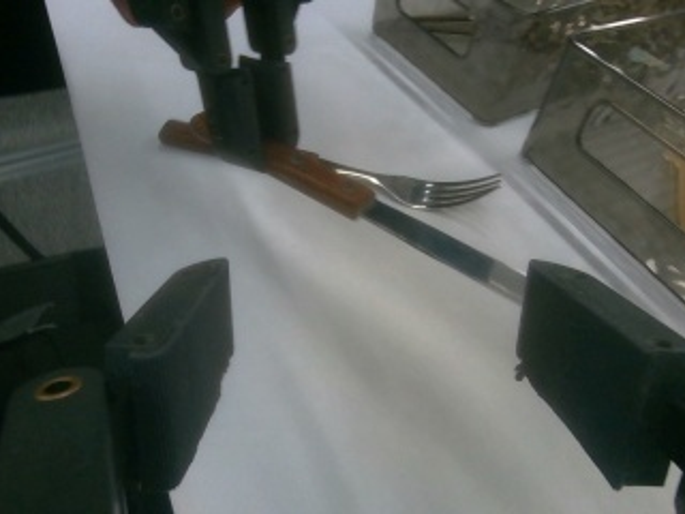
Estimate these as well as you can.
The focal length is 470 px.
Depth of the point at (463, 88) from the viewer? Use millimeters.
~320 mm.

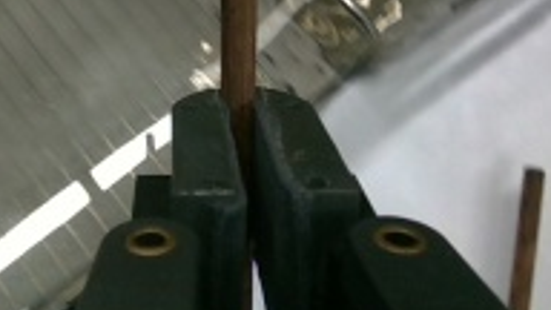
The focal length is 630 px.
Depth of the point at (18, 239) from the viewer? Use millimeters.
~219 mm.

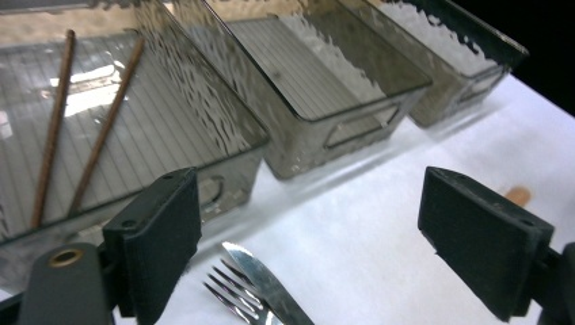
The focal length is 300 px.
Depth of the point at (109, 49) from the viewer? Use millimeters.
~306 mm.

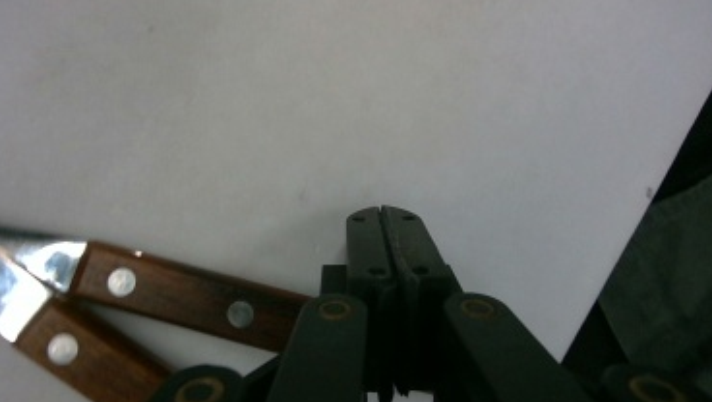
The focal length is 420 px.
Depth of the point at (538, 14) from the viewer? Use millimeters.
~130 mm.

